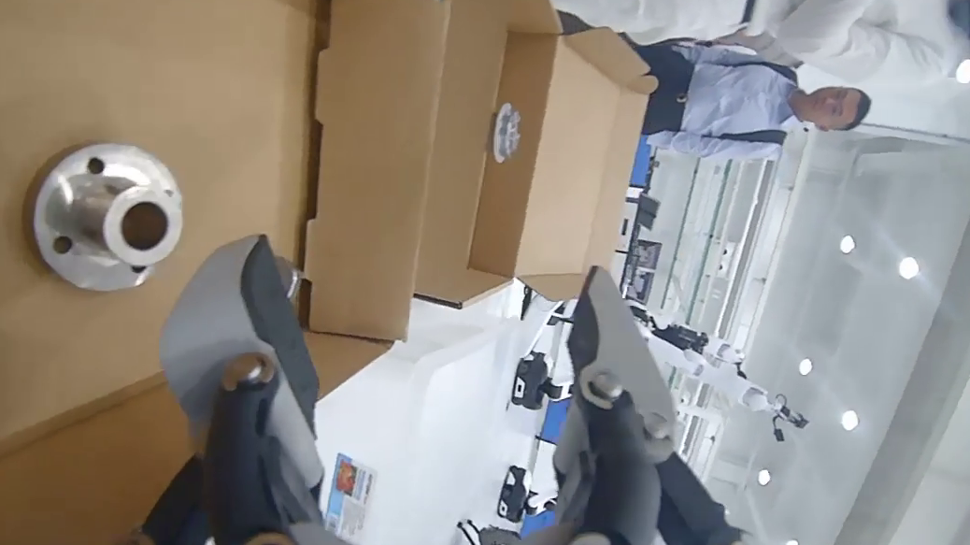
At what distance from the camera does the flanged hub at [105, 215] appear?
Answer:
Roughly 15.1 centimetres
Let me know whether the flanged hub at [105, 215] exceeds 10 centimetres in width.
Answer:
No
